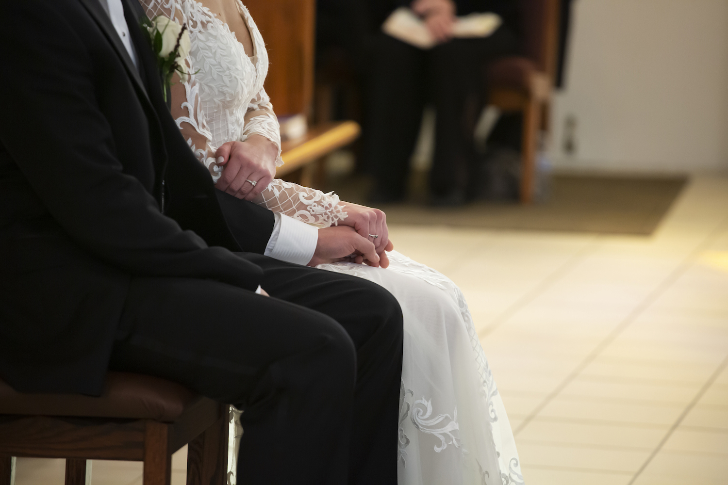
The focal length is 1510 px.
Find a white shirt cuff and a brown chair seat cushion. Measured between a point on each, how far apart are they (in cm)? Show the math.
White shirt cuff: at (292, 240), depth: about 251.9 cm
Brown chair seat cushion: at (511, 72), depth: about 455.5 cm
Offset in the image plane: about 75.8 cm
Depth offset = 455.5 - 251.9 = 203.6 cm
Distance = sqrt(offset in the image plane^2 + depth offset^2) = sqrt(75.8^2 + 203.6^2) = 217.3 cm
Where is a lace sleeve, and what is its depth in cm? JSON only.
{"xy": [302, 203], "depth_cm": 257.0}
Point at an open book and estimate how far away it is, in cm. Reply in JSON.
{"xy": [422, 36], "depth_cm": 450.8}
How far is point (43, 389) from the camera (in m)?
2.296
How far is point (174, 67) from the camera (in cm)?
245.7
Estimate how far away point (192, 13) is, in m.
2.567
